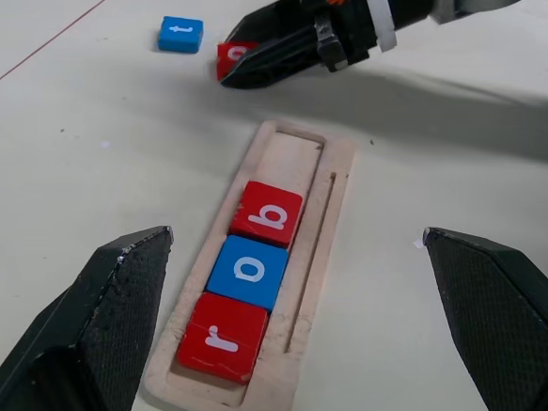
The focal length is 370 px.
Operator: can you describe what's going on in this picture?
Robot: a wooden tray on a pale surface holds a row of red and blue letter blocks. behind it, a black gripper is at another red block, with a blue block close by. two dark gripper fingers show at the left and right edges of the view.
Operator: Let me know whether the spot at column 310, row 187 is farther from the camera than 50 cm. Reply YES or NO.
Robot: NO
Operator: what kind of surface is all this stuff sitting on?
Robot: it's on a plain, off-white flat surface with a few small specks.
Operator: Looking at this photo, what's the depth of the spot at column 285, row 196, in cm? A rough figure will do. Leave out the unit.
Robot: 19
